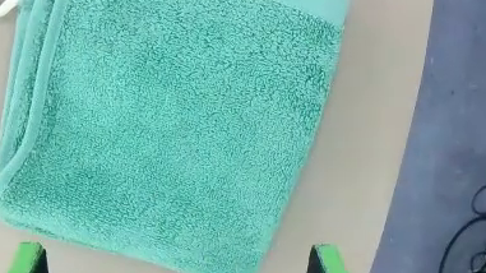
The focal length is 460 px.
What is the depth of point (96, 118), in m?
0.247
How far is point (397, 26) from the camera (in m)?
0.258
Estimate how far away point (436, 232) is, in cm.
126.9
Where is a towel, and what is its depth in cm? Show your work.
Pixel: (169, 133)
Endpoints: (12, 55), (314, 140)
Span in the image = √((314 − 12)² + (140 − 55)²) = 314 px
Real span ≈ 17.9 cm
Distance from the camera = focal length × real span / span in the image = 460 × 17.9 / 314 = 26.2 cm
